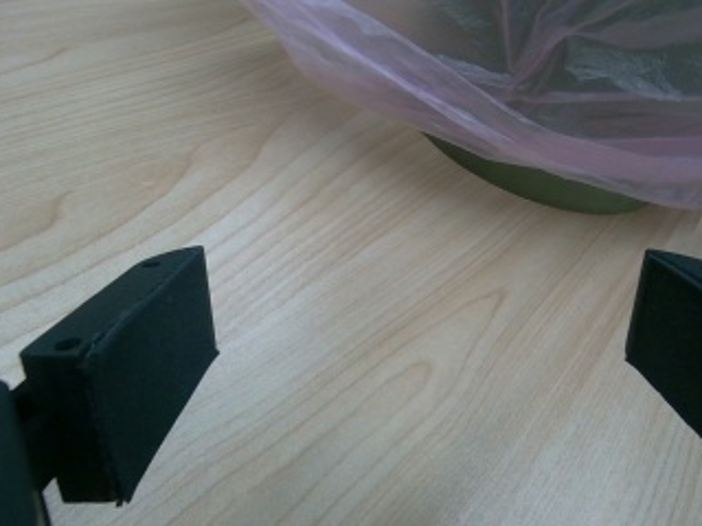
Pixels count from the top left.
The 3D distance between the bag at pixel (531,99) and the spot at (387,174) comes to 7.0 cm.
The distance between the lens and the bag at pixel (531,99) is 18.8 cm.
Between the spot at (534,351) and the spot at (95,169), the distance is 17.7 cm.
The depth of the spot at (95,169) is 18.7 cm.
The spot at (25,115) is at a depth of 20.0 cm.
